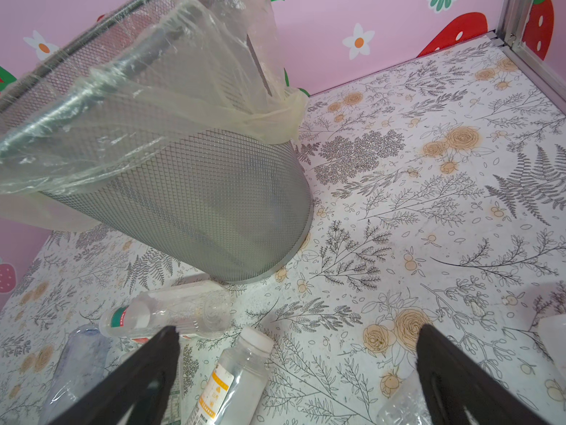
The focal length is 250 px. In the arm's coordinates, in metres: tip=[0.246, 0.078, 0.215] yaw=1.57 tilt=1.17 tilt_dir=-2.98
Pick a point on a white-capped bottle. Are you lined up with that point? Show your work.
White-capped bottle: pixel (228, 401)
Spot straight below the gripper: (370, 387)
Gap right in the image ≈ -0.135 m
Gap up in the image ≈ -0.012 m
Image right, in the arm's axes = (cos(yaw), sin(yaw)) = (cos(1.57), sin(1.57)) = (0.001, 1.000)
Image up, in the arm's axes = (-sin(yaw), cos(yaw)) = (-1.000, 0.001)
Move = gap right × image right + gap up × image up = -0.135 × (0.001, 1.000) + (-0.012) × (-1.000, 0.001) = (0.012, -0.135) m
New position = tip + move = (0.246, 0.078) + (0.012, -0.135) = (0.258, -0.057) m
Distance to move = √(0.012² + (-0.135)²) = 0.136 m
Lined up (within 0.02 m)? 0.136 ≥ 0.02, so no
